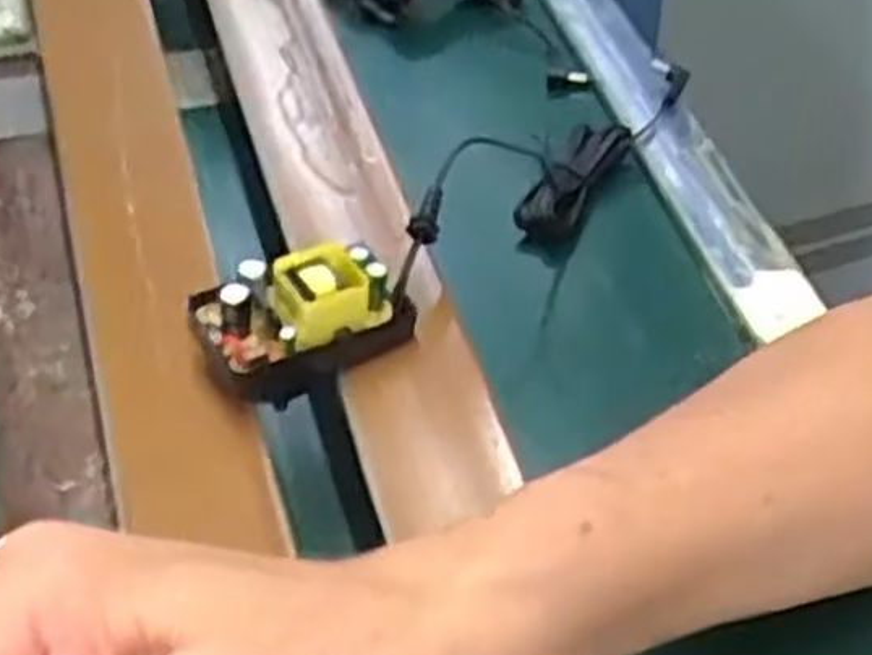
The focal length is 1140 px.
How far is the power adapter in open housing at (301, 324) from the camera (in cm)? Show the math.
Opposite edges: (206, 363), (388, 270)
Physical size ≈ 7.0 cm
Size in pixels = √((388 − 206)² + (363 − 270)²) = 204 px
Distance from the camera = focal length × physical size ÷ size in pixels = 1140 × 7.0 ÷ 204 = 39.1 cm
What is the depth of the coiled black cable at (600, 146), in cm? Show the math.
Opposite edges: (666, 63), (525, 245)
Physical size ≈ 10.7 cm
Size in pixels = √((666 − 525)² + (245 − 63)²) = 230 px
Distance from the camera = focal length × physical size ÷ size in pixels = 1140 × 10.7 ÷ 230 = 53.0 cm
